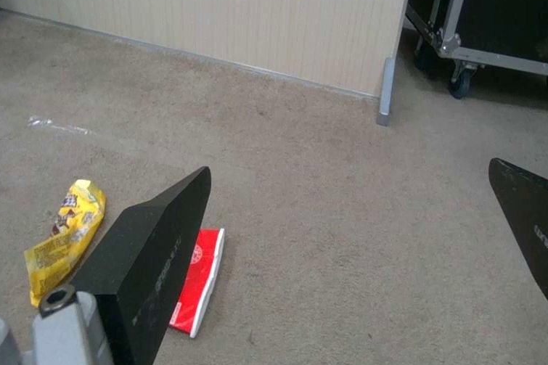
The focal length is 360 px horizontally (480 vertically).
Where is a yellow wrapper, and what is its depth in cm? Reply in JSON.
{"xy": [63, 235], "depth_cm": 54.1}
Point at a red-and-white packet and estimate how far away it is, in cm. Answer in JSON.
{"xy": [198, 271], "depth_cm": 57.2}
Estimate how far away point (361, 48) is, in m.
1.08
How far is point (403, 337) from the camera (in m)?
0.58
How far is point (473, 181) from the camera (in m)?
0.93
